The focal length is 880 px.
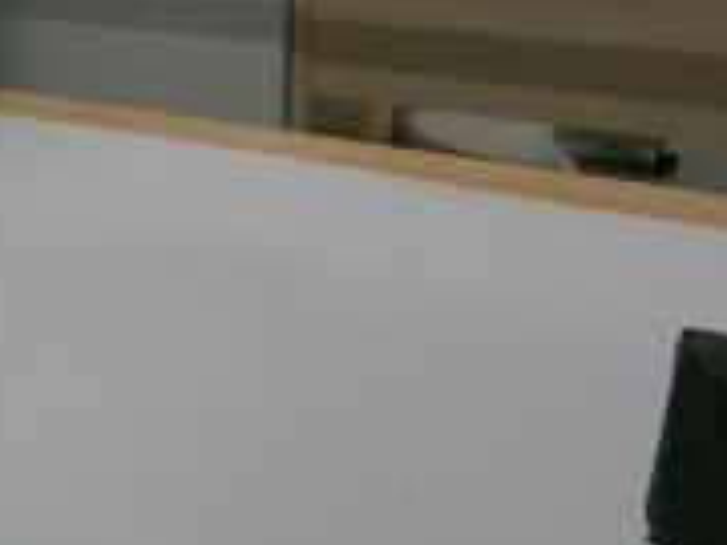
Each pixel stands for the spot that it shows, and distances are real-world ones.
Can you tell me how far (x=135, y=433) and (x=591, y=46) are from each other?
1.315 meters

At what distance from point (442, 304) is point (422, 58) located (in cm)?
125.0

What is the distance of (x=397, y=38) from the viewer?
1.527 m

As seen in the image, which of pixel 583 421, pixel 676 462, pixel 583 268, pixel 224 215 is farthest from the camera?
pixel 224 215

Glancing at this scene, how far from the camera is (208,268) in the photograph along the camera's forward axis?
0.352 metres

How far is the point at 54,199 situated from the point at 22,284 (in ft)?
0.273

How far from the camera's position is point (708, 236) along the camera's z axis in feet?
1.336

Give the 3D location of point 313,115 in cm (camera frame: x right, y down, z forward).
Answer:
(-10.0, -29.2, 166.0)

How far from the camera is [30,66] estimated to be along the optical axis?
1.726m

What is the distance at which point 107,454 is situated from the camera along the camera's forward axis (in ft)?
0.810

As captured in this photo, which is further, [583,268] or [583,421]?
[583,268]

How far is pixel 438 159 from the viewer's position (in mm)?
540

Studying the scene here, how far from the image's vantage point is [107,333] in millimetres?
304

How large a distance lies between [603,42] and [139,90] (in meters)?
0.818

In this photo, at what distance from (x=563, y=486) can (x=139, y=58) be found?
154.2 cm

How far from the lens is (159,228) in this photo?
0.382 m

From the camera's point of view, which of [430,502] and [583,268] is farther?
[583,268]

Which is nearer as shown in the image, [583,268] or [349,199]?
[583,268]

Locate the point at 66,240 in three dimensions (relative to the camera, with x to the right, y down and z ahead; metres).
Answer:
(-0.128, -0.014, 0.366)

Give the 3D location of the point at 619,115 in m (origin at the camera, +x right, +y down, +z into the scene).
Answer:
(0.385, -0.243, 1.486)

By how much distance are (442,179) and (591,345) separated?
0.201m

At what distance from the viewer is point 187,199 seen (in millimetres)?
411

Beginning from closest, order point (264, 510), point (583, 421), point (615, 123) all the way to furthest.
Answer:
point (264, 510), point (583, 421), point (615, 123)
